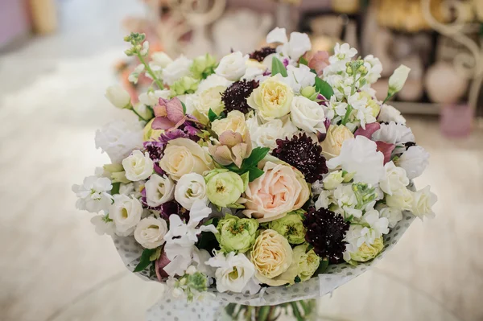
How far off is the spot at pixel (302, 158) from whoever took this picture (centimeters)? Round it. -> 90 cm
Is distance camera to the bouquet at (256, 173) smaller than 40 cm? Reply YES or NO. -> NO
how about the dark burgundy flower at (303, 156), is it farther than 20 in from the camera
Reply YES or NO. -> YES
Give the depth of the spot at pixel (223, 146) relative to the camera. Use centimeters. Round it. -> 89 cm
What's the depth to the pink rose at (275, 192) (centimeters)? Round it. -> 89 cm
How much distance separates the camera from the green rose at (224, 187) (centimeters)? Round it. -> 88 cm
